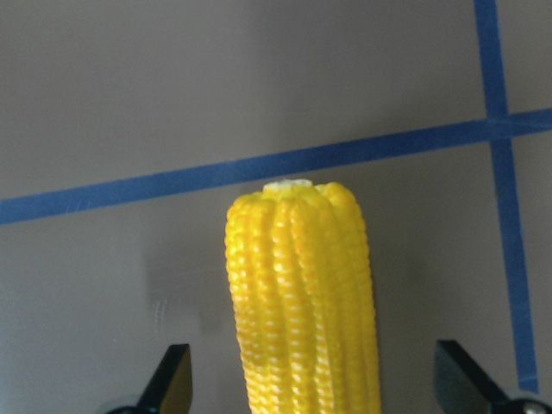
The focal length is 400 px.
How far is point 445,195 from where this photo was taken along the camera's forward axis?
0.578ft

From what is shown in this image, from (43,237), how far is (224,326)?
0.09m

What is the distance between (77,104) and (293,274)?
11.2 cm

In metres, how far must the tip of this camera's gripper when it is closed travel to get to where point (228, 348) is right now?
0.04

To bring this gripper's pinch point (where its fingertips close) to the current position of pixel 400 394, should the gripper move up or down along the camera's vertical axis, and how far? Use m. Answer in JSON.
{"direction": "down", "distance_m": 0.028}

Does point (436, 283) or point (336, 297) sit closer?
point (336, 297)

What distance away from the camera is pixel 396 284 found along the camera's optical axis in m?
0.18

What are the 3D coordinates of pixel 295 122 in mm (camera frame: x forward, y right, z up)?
(168, 7, 36)

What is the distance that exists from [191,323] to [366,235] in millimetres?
86

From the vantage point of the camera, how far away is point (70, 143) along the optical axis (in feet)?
0.54

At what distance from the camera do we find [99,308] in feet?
0.56

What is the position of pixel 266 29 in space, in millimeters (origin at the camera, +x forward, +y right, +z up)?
(164, -5, 73)

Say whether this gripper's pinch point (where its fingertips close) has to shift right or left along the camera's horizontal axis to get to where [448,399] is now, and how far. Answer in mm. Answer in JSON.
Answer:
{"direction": "right", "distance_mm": 45}

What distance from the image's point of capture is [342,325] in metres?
0.14

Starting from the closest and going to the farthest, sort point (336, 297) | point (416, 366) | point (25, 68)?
point (336, 297) → point (25, 68) → point (416, 366)

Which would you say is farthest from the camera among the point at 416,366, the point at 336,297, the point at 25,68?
the point at 416,366

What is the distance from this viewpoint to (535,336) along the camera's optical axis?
18.5 centimetres

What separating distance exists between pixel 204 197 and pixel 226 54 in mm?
60

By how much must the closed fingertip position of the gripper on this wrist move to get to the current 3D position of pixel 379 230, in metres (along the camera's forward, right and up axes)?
(0.015, 0.032, 0.048)

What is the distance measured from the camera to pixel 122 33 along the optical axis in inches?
6.31

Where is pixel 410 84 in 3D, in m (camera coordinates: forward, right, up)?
(0.170, 0.056, 0.052)

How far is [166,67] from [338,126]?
7.5 cm

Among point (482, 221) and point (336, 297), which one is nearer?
point (336, 297)

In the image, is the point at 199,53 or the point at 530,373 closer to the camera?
the point at 199,53

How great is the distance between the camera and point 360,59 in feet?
0.55

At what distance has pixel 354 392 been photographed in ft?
0.46

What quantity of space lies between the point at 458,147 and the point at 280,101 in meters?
0.08
